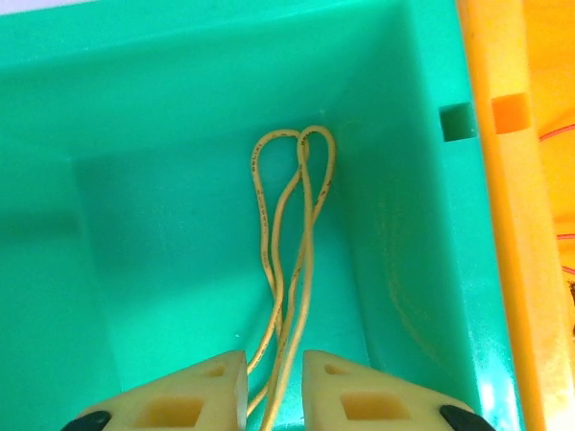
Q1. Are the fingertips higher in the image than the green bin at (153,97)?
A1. no

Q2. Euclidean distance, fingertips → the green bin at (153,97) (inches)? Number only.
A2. 2.9

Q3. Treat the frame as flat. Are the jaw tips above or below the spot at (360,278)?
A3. below

